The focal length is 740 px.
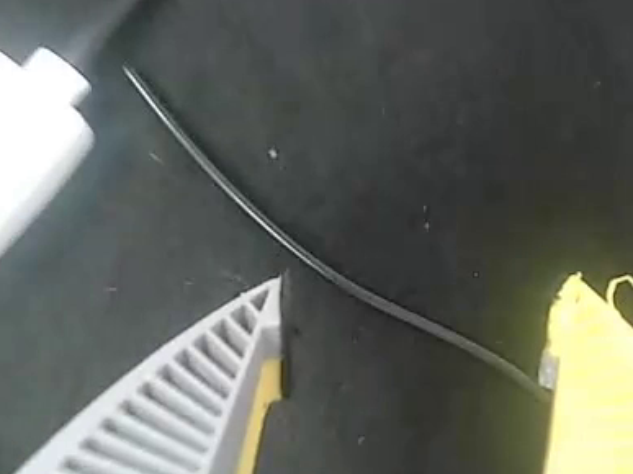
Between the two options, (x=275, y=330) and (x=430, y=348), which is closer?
(x=275, y=330)

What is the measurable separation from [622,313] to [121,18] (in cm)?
13.8

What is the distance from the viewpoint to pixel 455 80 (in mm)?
181

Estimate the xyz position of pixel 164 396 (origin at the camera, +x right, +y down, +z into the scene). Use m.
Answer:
(-0.020, 0.021, 0.102)

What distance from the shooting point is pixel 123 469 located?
0.089 m

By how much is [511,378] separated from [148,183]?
0.311 feet

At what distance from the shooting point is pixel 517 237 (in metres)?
0.177

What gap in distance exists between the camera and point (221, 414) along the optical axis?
10.0 centimetres

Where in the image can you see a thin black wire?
(331, 277)

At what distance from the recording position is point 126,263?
169 mm

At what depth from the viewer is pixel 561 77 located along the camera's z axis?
7.20 inches

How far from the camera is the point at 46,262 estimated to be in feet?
0.550

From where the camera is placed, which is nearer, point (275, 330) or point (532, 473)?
point (275, 330)

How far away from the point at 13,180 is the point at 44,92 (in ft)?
0.062

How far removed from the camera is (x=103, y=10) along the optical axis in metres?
0.176

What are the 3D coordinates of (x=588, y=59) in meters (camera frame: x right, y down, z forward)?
(0.069, -0.045, 0.184)

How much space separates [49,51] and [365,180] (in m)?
0.078
